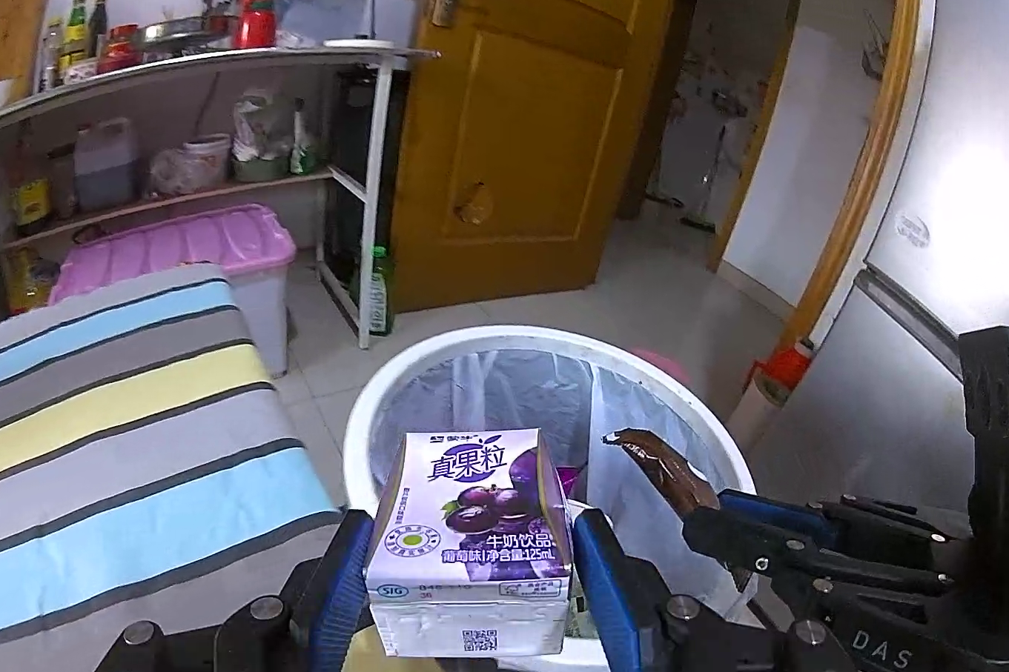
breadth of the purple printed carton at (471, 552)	5 cm.
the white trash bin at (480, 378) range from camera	33 cm.
